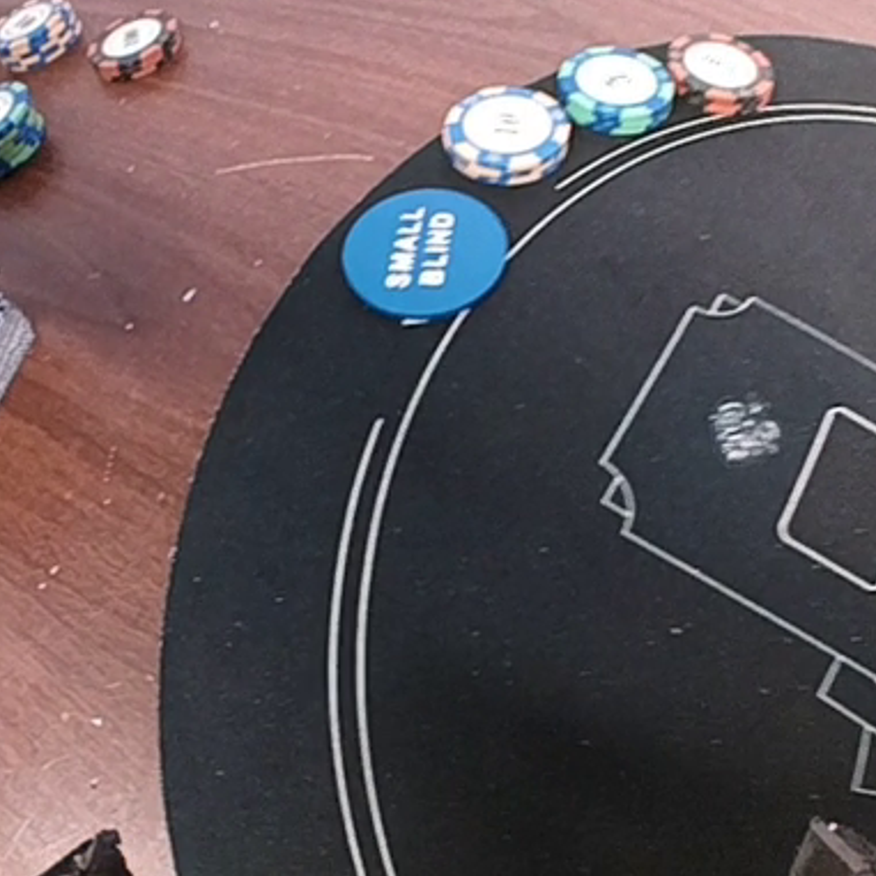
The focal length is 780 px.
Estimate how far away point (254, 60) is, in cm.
27.7
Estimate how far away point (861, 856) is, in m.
0.078
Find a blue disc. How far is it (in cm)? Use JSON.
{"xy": [428, 251], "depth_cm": 22.5}
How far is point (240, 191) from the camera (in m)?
0.248
